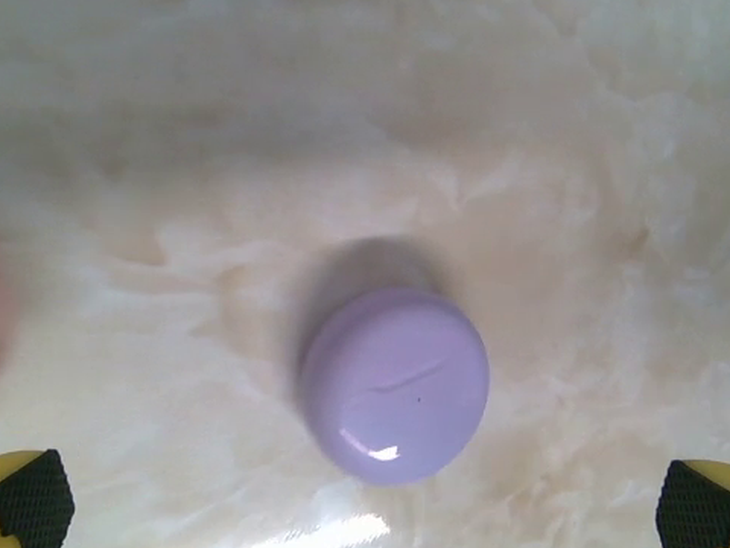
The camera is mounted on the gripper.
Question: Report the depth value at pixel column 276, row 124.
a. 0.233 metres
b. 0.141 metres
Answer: b

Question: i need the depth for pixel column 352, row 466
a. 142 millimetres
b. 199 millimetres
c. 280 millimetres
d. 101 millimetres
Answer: a

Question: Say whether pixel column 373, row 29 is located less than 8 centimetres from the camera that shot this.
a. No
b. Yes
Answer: a

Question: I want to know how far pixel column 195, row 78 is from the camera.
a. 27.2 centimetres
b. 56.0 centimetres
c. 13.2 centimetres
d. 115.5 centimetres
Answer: c

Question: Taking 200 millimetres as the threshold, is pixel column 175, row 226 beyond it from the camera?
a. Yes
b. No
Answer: b

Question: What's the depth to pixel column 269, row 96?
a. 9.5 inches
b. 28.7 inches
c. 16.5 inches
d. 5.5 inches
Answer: d

